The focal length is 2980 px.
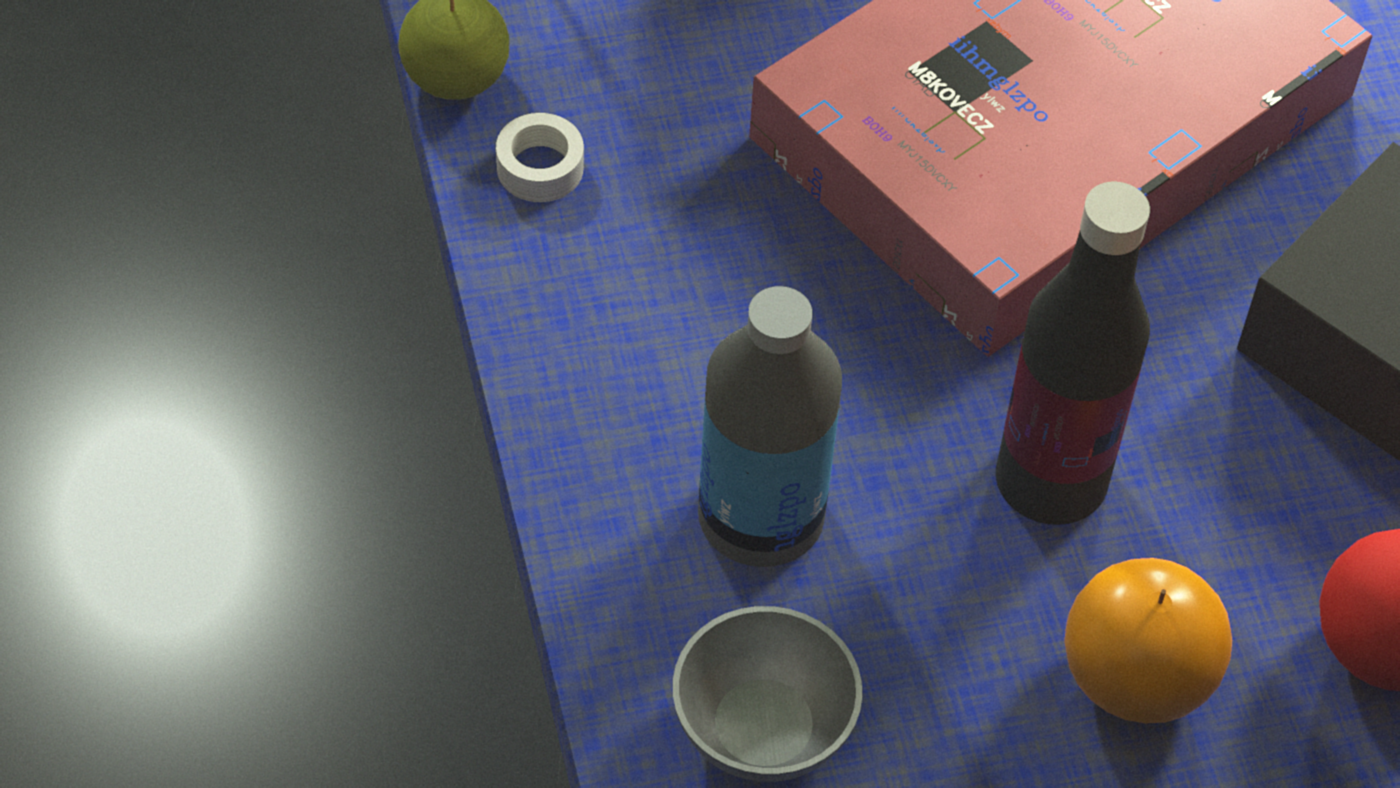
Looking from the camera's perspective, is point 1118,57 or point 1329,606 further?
point 1118,57

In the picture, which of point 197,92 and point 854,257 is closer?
point 854,257

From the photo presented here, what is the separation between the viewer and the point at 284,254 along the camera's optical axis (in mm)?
2578

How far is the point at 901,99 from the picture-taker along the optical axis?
1.64 meters

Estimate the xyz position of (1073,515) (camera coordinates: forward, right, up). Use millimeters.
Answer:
(1547, 194, -63)

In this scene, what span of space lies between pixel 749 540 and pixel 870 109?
0.889 ft

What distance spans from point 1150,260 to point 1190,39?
12.9 centimetres

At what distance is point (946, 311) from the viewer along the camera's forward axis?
1.62 metres

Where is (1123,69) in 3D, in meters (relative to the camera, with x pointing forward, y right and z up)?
(1.658, 0.236, 0.181)

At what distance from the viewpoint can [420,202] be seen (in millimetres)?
2615

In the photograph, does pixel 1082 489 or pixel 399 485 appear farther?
pixel 399 485

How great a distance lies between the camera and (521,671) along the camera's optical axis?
2355 millimetres

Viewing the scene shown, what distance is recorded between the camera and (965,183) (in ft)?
5.28

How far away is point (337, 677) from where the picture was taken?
7.698 feet

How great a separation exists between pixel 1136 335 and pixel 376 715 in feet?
3.42

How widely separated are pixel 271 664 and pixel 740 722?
37.27 inches

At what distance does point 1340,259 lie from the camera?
5.160ft

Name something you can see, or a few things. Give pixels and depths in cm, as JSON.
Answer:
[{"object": "bowl", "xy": [767, 693], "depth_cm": 148.6}, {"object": "box", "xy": [1038, 123], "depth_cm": 163.4}]
